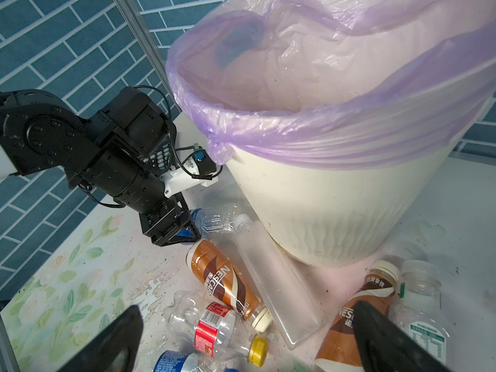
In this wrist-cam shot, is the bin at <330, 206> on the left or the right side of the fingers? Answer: right
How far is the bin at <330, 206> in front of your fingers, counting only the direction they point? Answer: 3.6 inches
